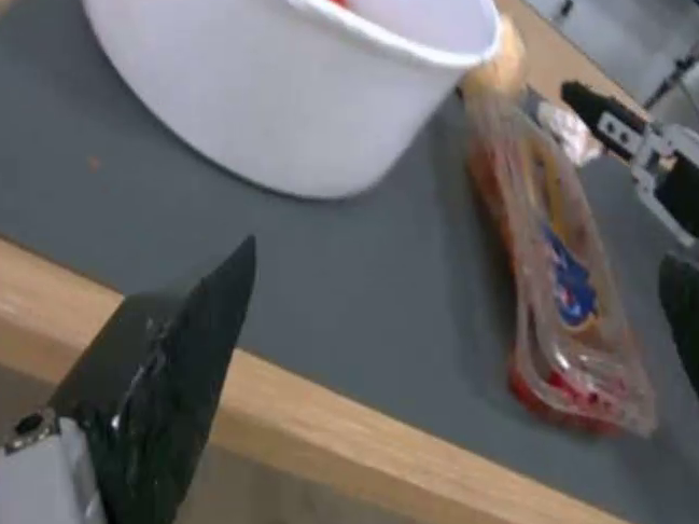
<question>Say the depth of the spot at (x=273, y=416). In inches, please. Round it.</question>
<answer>8in.</answer>
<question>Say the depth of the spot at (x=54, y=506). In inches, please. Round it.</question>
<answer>3in.</answer>
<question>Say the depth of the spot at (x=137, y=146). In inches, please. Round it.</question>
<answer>9in.</answer>
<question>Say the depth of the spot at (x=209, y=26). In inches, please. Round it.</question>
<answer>8in.</answer>
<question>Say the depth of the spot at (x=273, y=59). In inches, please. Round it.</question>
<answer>8in.</answer>
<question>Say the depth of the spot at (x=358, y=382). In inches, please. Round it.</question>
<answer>9in.</answer>
